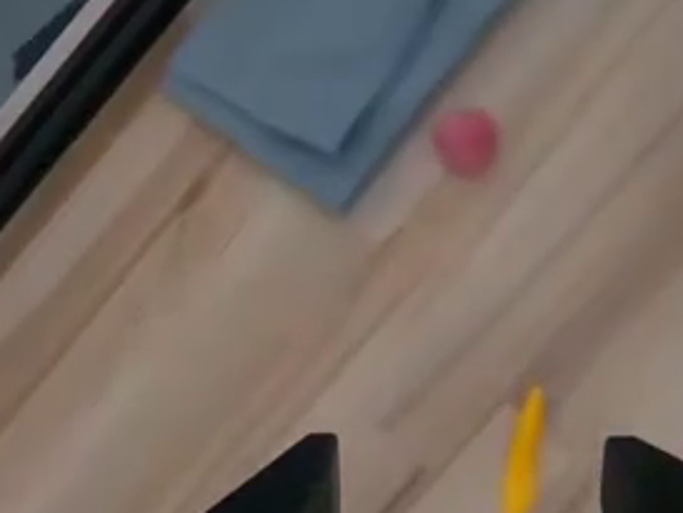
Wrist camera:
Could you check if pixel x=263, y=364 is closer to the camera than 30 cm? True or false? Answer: False.
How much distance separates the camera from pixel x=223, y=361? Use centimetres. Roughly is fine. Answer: 41 cm.
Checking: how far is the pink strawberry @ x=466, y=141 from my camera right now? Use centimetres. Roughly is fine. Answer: 38 cm.
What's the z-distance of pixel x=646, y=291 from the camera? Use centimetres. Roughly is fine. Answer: 38 cm.
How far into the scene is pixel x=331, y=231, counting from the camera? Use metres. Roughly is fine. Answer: 0.41 m.
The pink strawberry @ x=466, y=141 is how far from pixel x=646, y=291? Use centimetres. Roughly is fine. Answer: 11 cm.
